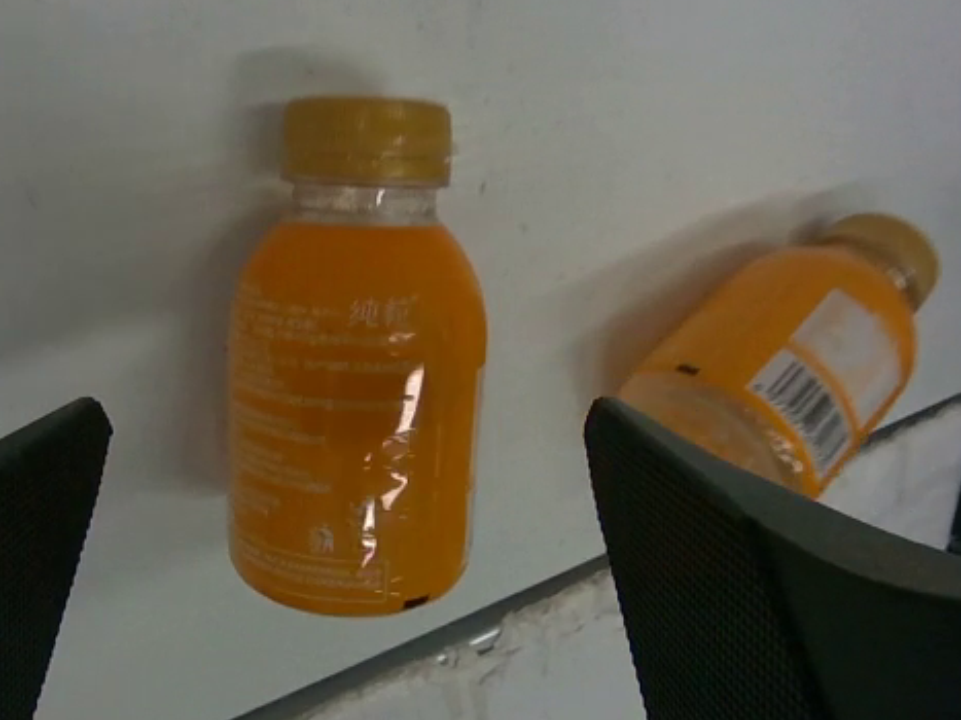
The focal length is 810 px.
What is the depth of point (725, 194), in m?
0.269
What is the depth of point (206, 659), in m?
0.251
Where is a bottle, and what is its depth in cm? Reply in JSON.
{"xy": [359, 311], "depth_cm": 16.8}
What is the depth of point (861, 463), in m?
0.354
